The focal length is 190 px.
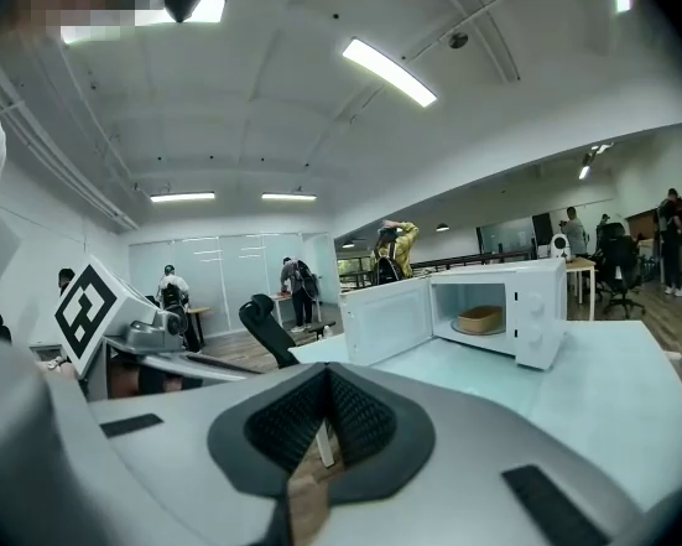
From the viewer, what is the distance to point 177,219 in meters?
3.357

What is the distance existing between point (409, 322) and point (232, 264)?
442.9cm

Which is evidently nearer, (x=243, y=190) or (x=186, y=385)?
(x=186, y=385)

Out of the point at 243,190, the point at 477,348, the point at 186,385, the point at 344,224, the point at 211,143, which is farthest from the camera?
the point at 344,224

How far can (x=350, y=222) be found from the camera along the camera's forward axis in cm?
497.9

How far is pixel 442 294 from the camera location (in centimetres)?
70.9

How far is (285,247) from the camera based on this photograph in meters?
4.764

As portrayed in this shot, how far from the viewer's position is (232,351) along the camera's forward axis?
9.255 feet

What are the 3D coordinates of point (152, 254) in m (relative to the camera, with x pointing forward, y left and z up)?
(3.035, 4.231, 0.387)

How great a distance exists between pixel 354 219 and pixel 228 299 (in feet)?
12.287

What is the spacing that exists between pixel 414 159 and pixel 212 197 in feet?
12.702

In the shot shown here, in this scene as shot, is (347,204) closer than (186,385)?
No

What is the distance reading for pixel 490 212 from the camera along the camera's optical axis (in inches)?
160.07

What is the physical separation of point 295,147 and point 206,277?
3500 millimetres

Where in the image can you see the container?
[482,318]

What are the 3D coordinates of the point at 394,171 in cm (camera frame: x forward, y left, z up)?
(350.1, -112.1, 207.3)

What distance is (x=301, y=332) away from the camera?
357.5cm

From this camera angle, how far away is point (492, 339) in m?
0.478
